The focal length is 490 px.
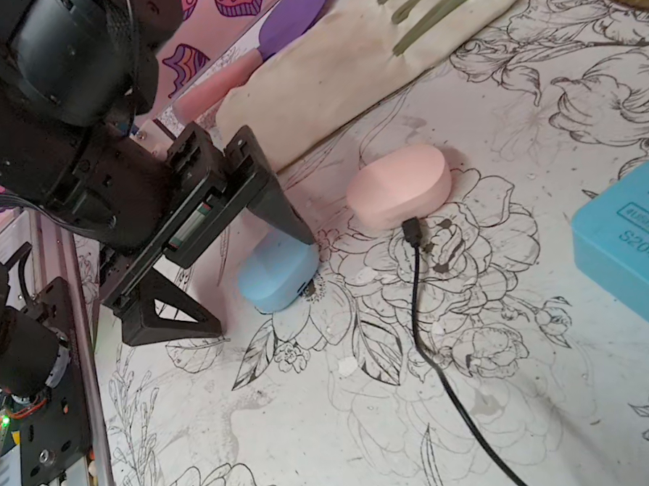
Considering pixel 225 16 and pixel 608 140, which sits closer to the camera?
pixel 608 140

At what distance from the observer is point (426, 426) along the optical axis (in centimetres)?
26.6

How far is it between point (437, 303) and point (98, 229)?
0.627ft

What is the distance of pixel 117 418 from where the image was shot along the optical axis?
1.123 ft

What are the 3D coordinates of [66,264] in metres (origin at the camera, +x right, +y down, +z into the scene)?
(-0.279, 0.021, 0.479)

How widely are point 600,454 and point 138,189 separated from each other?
23.1 centimetres

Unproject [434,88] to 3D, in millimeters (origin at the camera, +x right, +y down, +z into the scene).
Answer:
(70, -102, 392)

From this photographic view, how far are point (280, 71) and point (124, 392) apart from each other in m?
0.297

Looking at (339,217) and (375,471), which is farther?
(339,217)

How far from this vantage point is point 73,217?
8.82 inches

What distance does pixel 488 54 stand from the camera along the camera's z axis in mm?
387

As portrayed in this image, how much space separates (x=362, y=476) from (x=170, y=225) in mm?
157

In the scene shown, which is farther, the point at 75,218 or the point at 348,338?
the point at 348,338

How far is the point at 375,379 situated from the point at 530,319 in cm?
7.9

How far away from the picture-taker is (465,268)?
30.6cm

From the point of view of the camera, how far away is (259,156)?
26.7 cm

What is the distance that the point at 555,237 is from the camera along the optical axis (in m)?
0.297

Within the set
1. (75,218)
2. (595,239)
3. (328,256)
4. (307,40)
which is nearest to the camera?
(75,218)

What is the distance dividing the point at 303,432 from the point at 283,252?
10.7 cm

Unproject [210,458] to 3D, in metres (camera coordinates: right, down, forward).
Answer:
(-0.072, 0.127, 0.297)

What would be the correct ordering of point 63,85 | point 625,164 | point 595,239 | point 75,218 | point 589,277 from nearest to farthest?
point 63,85, point 75,218, point 595,239, point 589,277, point 625,164

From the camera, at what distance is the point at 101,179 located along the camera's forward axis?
8.80 inches

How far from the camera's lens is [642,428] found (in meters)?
0.239
